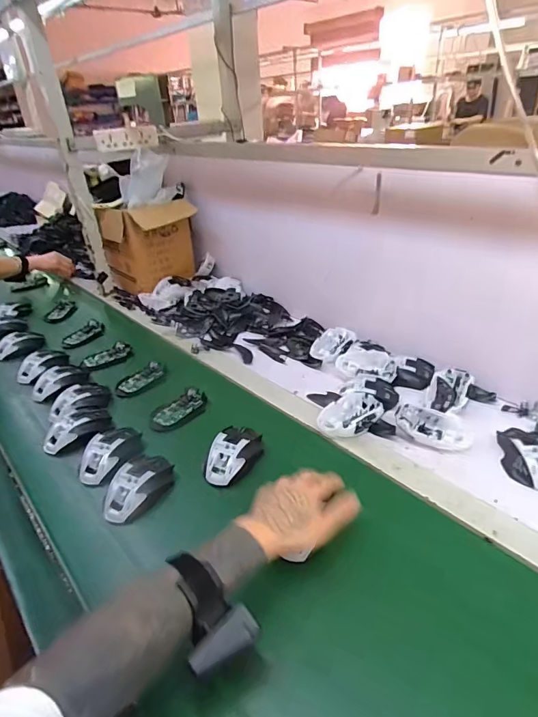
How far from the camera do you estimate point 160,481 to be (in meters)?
0.635

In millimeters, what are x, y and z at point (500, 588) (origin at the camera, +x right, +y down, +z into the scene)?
(328, 325, 596)

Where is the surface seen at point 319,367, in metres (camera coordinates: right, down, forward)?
(0.105, 0.018, 0.886)

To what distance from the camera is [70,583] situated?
53.4cm

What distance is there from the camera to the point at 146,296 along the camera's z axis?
120.9 centimetres

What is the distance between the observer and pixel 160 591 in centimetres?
37.8

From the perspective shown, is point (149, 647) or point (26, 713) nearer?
point (26, 713)

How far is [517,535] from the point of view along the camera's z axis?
530 millimetres

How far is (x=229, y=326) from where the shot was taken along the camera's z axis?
1.055m

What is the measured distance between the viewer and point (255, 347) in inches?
38.63

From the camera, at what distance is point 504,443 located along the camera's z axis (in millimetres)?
653

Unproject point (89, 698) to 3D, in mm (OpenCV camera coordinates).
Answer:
(-134, 255, 316)

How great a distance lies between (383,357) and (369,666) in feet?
1.682

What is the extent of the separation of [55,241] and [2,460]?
1.212m

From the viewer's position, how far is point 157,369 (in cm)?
91.1

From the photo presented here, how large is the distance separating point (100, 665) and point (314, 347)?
2.289ft

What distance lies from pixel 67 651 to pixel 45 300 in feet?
4.534

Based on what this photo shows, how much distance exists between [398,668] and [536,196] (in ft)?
2.256

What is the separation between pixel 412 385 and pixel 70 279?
1.303 metres

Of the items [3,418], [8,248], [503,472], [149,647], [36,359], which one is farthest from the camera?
[8,248]

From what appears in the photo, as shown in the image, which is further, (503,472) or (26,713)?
(503,472)

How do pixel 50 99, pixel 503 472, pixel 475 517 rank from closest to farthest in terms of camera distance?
pixel 475 517, pixel 503 472, pixel 50 99

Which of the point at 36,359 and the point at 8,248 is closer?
the point at 36,359
